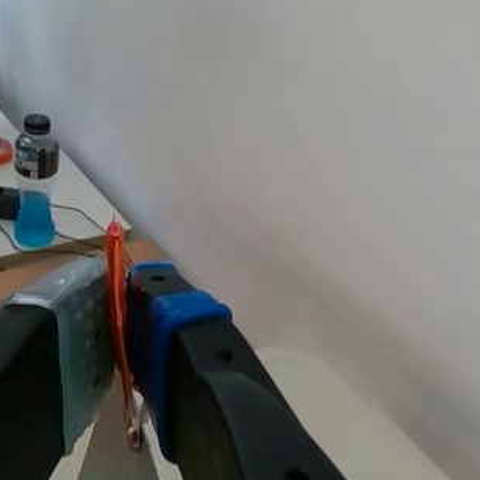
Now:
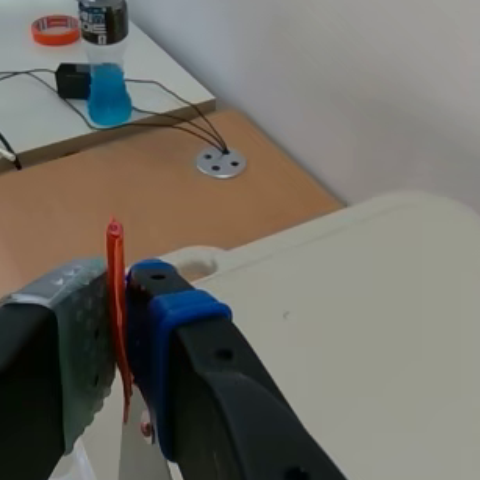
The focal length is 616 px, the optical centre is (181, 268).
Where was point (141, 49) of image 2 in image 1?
[68, 179]
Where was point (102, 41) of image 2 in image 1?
[33, 176]
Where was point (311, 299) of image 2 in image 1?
hidden
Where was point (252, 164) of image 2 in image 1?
hidden
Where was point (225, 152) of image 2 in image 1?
hidden
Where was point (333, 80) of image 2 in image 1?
[234, 230]
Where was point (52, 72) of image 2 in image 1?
out of view
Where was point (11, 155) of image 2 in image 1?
out of view
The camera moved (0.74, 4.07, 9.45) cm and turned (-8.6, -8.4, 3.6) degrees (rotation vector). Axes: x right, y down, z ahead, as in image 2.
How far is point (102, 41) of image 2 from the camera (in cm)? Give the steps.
In image 1: (33, 176)
Lens distortion: small
Without the rotation = (33, 176) rotated by (8.6, 8.4, -3.6) degrees = (114, 89)
Shift in y = 89 − 41 = 48 px
Pixels from centre = 89 − 268 = -179 px
Depth = (focal length × move down − pixels from centre × move ahead) ÷ shift = (616 × 4.07 − (-179) × 9.45) ÷ 48 = (2507.12 − (-1691.55)) ÷ 48 = 4198.67 ÷ 48 = 87.5 cm
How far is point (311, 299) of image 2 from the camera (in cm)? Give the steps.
In image 1: hidden, so can't triangulate
Depth by eye ≈ 43.9 cm
